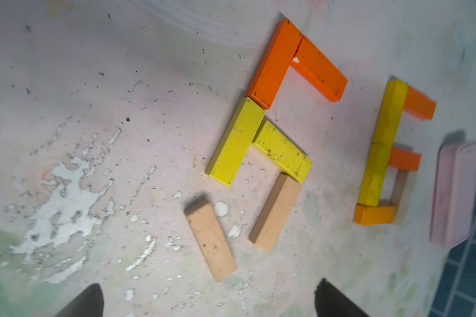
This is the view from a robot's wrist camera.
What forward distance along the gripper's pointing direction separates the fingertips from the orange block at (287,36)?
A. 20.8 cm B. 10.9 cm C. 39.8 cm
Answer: A. 20.8 cm
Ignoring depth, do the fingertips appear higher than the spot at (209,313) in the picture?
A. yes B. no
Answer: A. yes
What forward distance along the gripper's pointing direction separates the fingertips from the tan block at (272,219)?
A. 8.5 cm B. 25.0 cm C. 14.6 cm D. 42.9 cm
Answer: C. 14.6 cm
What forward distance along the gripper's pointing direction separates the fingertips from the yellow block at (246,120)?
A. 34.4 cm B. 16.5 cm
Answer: B. 16.5 cm
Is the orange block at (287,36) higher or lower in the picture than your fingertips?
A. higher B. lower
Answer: A. higher
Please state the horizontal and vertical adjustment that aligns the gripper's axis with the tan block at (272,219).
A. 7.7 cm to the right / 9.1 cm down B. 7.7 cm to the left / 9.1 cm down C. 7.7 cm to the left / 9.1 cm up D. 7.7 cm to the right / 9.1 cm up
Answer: A. 7.7 cm to the right / 9.1 cm down
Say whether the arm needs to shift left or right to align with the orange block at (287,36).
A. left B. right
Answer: B. right
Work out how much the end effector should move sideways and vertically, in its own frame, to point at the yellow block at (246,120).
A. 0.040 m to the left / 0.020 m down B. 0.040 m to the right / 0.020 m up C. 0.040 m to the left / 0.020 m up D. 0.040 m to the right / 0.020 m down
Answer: B. 0.040 m to the right / 0.020 m up
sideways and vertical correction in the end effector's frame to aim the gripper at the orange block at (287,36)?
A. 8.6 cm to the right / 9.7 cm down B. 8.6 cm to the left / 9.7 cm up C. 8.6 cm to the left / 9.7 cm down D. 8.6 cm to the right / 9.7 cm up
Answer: D. 8.6 cm to the right / 9.7 cm up
